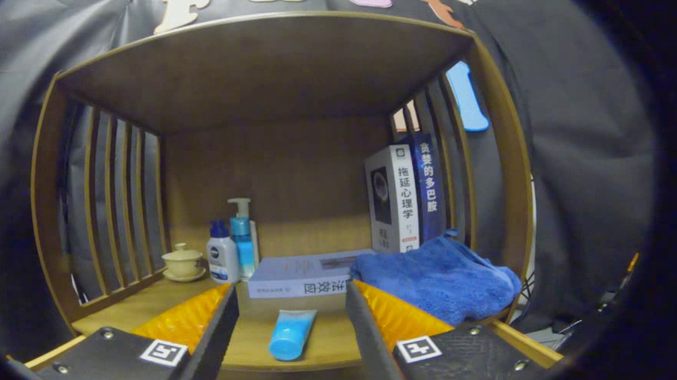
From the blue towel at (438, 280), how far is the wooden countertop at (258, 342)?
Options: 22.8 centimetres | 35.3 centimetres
22.8 centimetres
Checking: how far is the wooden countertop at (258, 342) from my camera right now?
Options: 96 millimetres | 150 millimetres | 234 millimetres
234 millimetres
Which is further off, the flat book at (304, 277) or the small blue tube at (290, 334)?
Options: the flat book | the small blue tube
the flat book
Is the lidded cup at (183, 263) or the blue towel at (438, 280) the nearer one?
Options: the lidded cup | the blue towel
the blue towel
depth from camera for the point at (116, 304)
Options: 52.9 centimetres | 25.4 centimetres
25.4 centimetres
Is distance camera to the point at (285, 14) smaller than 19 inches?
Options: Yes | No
Yes
